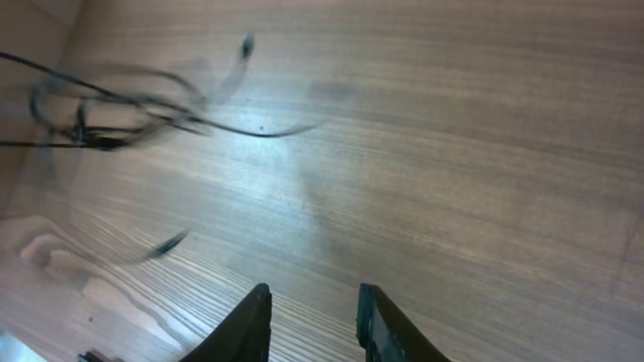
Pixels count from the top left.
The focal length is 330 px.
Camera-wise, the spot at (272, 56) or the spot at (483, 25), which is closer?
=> the spot at (483, 25)
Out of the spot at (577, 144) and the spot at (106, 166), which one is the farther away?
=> the spot at (106, 166)
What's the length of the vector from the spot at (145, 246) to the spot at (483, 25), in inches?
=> 25.5 inches
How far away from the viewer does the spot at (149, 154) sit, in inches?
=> 24.4 inches
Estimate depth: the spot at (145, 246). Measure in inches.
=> 22.9 inches
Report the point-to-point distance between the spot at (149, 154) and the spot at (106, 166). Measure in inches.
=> 4.6 inches
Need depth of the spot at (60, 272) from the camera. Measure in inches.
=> 25.5 inches
